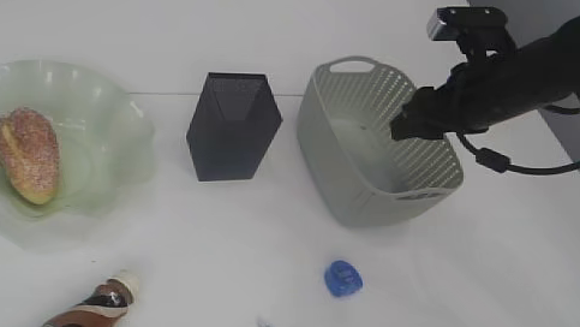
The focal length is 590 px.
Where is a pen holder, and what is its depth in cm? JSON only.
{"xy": [235, 122], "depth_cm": 62.7}
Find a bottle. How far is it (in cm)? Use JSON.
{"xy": [94, 316], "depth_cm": 53.1}
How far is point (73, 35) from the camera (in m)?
0.78
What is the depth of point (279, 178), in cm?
74.4
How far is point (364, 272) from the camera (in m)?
0.70
